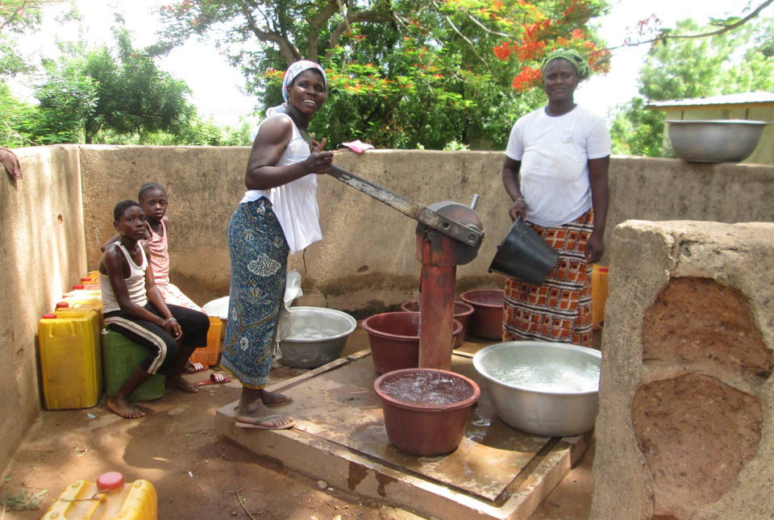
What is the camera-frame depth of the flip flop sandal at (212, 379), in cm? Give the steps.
Edge pixels: (194, 383), (231, 378)
True size across the line of sight ≈ 23.6 cm
Size in the image = √((231 − 194)² + (383 − 378)²) = 37 px
Focal length ≈ 580 px
Distance = focal length × true size / size in the image = 580 × 23.6 / 37 = 369.9 cm
